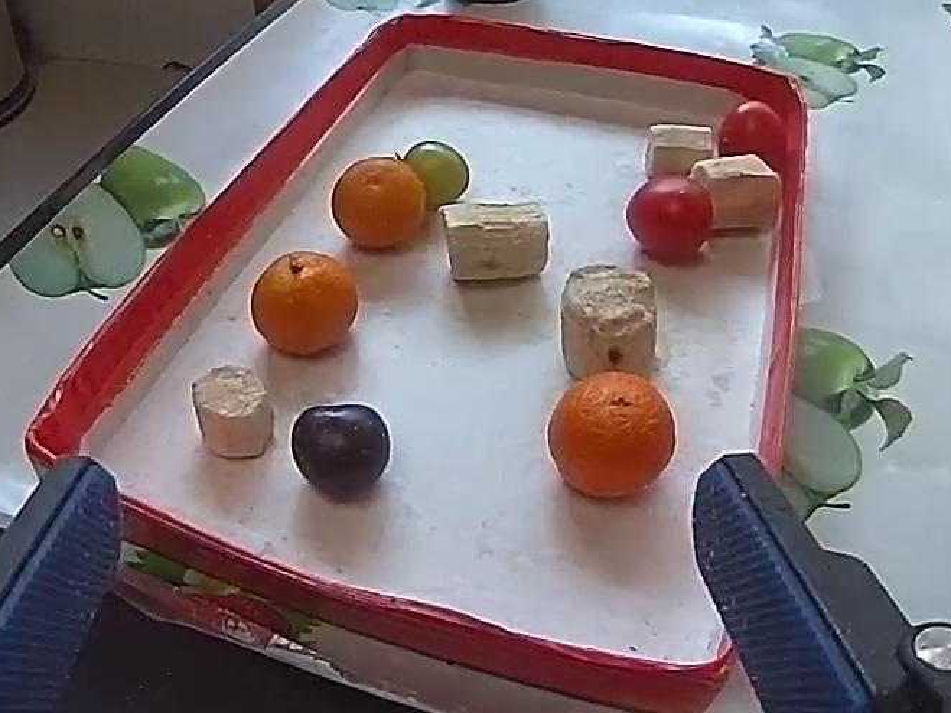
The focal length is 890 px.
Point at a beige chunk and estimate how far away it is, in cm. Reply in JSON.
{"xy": [605, 300], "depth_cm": 27.7}
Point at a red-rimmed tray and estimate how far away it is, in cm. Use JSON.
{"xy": [476, 560], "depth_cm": 23.5}
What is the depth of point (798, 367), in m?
0.287
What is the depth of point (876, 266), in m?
0.323
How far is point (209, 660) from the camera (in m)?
0.208
